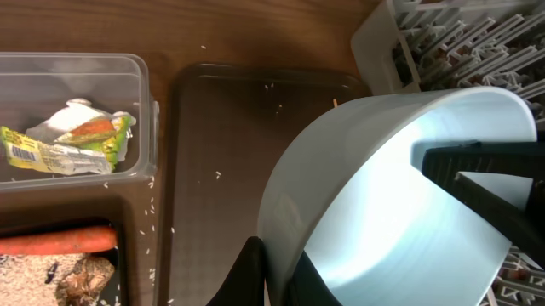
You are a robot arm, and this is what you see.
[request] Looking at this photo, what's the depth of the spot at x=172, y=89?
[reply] 38.2 cm
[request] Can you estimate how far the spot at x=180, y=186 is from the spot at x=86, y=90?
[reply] 16.9 cm
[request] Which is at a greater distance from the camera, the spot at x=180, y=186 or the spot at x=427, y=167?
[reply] the spot at x=180, y=186
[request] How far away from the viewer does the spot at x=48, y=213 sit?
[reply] 32.8 cm
